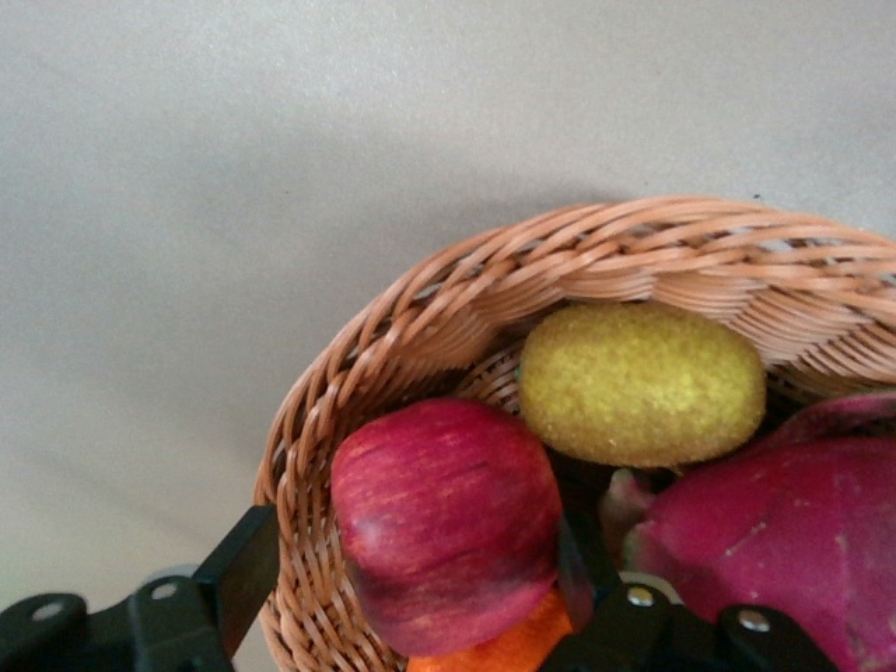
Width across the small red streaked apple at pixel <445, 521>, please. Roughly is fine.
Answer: 6 cm
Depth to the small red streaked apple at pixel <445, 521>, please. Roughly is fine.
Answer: 14 cm
